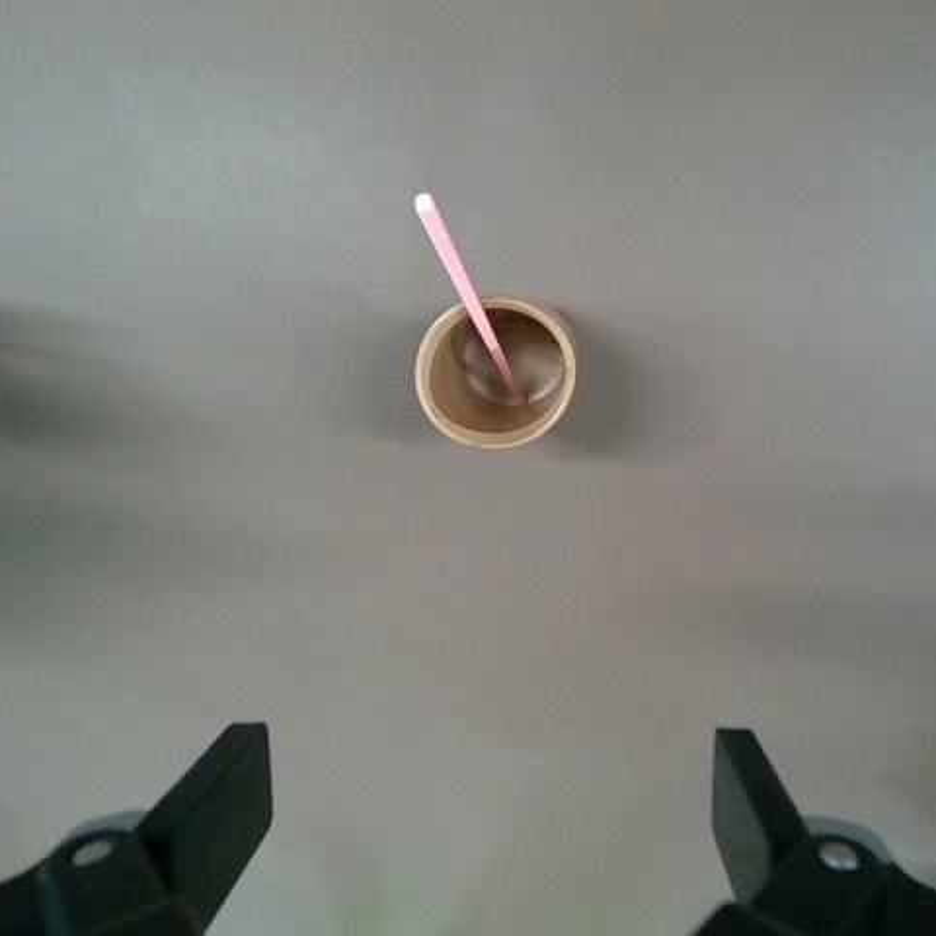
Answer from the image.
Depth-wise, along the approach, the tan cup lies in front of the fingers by 32 cm.
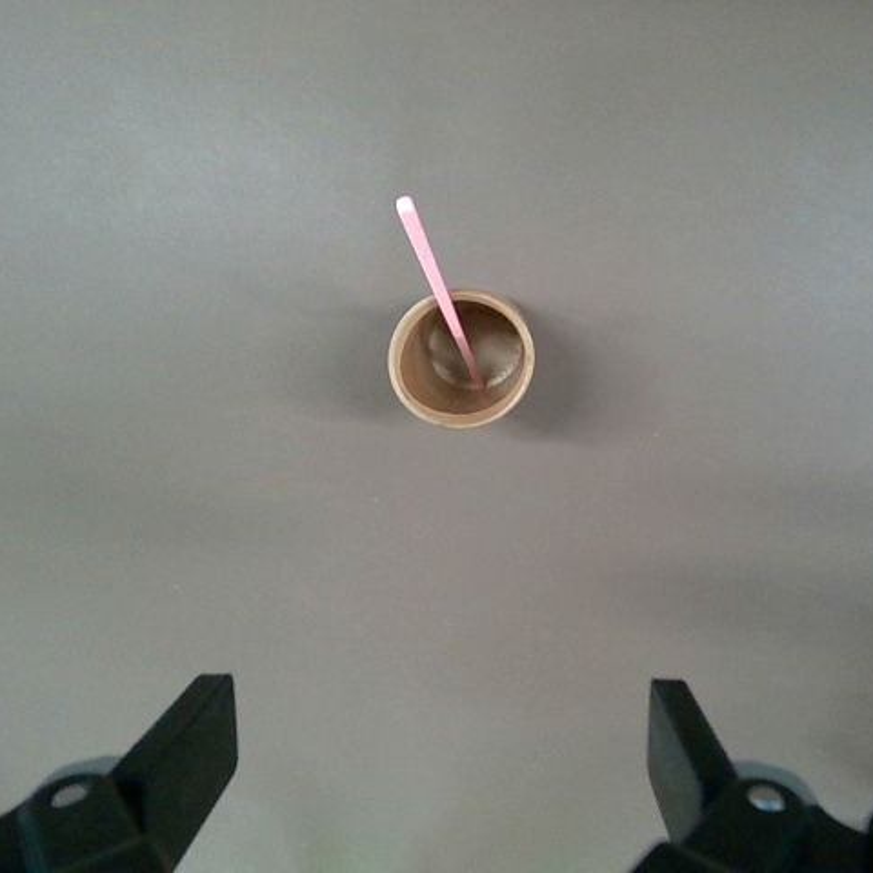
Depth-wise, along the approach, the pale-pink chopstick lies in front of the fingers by 17 cm.
